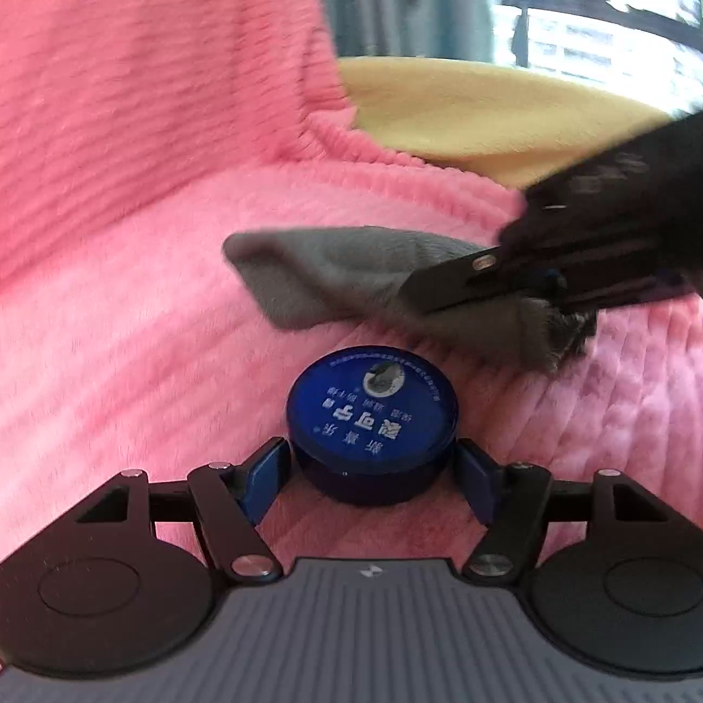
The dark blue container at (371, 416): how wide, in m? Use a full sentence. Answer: The true width of the dark blue container at (371, 416) is 0.055 metres.
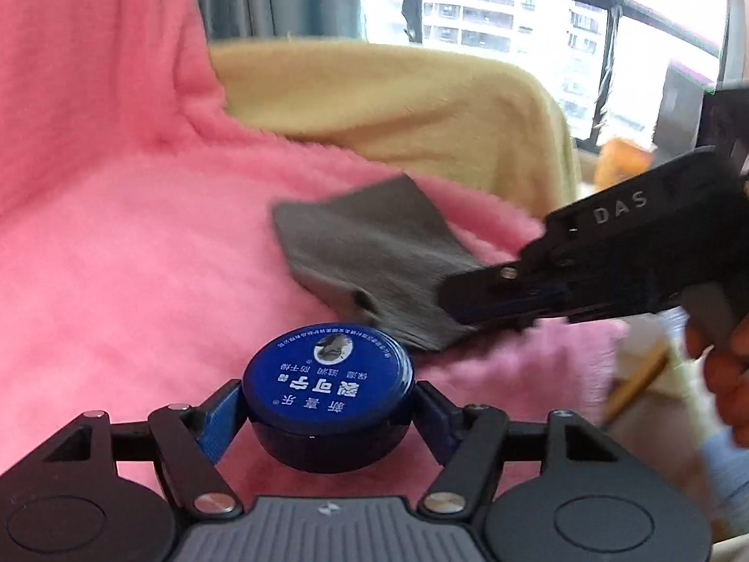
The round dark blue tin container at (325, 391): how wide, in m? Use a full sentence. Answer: The true width of the round dark blue tin container at (325, 391) is 0.052 metres.
